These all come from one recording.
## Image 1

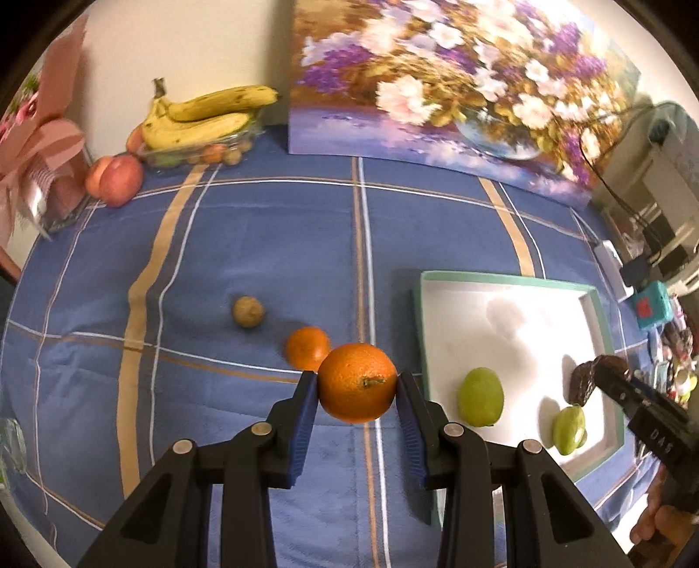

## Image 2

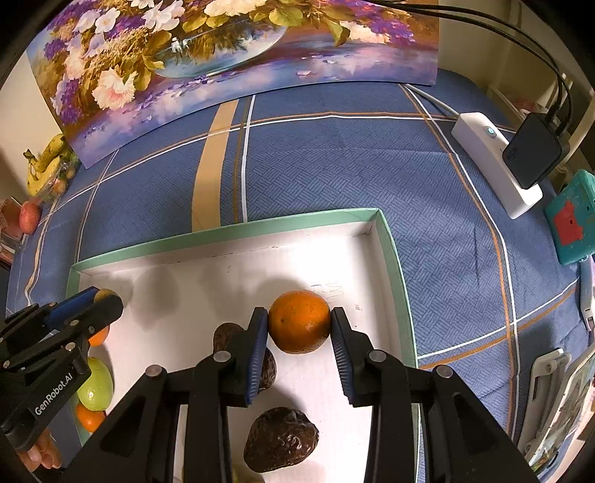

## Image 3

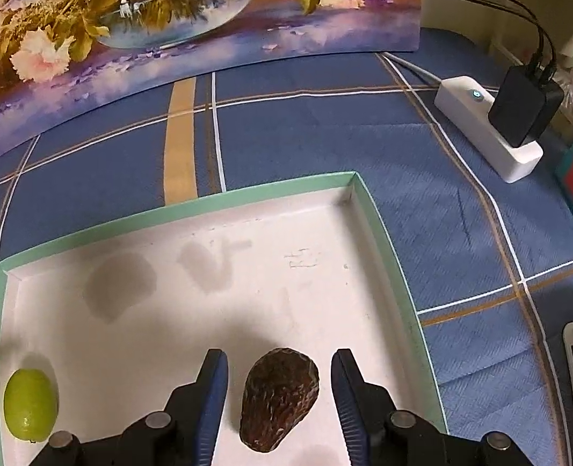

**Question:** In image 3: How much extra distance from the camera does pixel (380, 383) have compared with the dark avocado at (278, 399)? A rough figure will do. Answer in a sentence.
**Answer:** My estimate is 29 millimetres.

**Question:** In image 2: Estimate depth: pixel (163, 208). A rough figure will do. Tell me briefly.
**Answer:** About 180 millimetres.

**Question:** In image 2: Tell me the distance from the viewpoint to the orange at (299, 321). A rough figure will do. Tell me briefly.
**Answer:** 107 millimetres.

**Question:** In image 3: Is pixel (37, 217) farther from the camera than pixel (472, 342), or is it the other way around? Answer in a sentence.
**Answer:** The farther one is pixel (37, 217).

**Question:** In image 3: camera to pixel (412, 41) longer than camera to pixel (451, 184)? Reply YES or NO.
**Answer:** YES

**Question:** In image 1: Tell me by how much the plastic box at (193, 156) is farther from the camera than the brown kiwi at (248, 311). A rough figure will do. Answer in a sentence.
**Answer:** The plastic box at (193, 156) is 80 millimetres farther back.

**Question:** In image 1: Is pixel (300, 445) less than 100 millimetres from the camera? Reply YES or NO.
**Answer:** YES

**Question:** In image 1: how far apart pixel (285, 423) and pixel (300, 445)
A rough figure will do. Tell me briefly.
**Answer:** Just about 9 millimetres.

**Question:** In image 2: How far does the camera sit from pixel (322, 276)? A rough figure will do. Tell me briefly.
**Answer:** Roughly 146 millimetres.

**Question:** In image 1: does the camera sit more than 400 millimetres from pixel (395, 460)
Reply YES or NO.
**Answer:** NO

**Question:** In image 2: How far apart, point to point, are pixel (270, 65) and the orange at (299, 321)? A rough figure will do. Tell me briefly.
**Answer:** Straight line: 276 millimetres.

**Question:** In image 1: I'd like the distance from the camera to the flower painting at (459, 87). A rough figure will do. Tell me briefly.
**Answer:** Somewhere near 247 millimetres.

